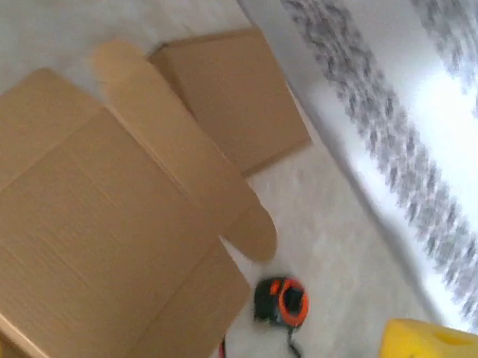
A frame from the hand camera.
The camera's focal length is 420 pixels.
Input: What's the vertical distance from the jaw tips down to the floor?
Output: 25.7 cm
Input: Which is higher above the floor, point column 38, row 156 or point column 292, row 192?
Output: point column 38, row 156
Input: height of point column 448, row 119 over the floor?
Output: 14.6 cm
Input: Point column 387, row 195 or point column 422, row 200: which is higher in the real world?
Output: point column 422, row 200
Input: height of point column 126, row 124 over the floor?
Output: 7.3 cm
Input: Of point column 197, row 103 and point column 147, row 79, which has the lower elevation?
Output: point column 197, row 103
